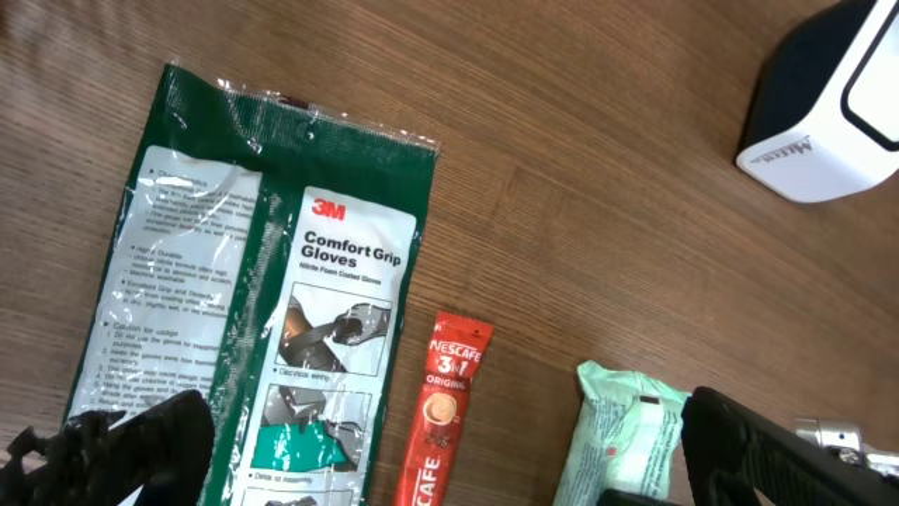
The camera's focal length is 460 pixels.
- Is the pointing axis of your fingers within 4.3cm of the green packet seen at (x=270, y=225)? Return a boolean.
= False
- Let me know the depth of the red coffee stick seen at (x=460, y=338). (Unit: centimetres) Leave out the unit.
= 24.7
- After going 8cm forward, am I still short of the green packet seen at (x=270, y=225)? Return a boolean.
= True
- Can you confirm the jaws are lined up with the red coffee stick to within 4cm? Return a boolean.
= False
